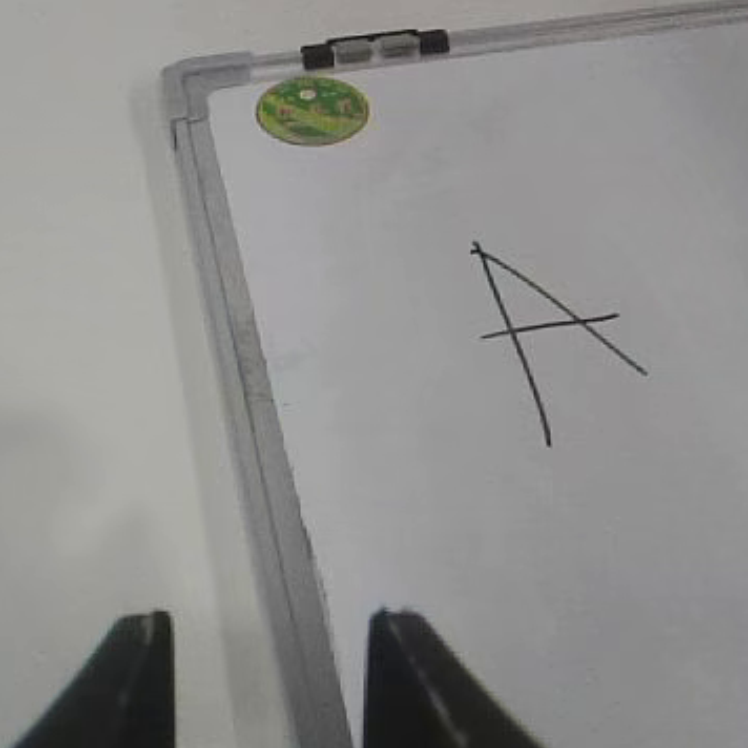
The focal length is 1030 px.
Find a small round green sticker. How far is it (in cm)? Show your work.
Pixel: (303, 112)
Endpoints: (257, 110), (368, 110)
Apparent size = 368 - 257 = 111 px
Physical size ~ 5.6 cm
Distance = focal length * physical size / apparent size = 1030 * 5.6 / 111 = 52.0 cm
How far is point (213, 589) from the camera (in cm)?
36.1
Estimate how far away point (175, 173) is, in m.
0.494
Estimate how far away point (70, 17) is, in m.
0.573
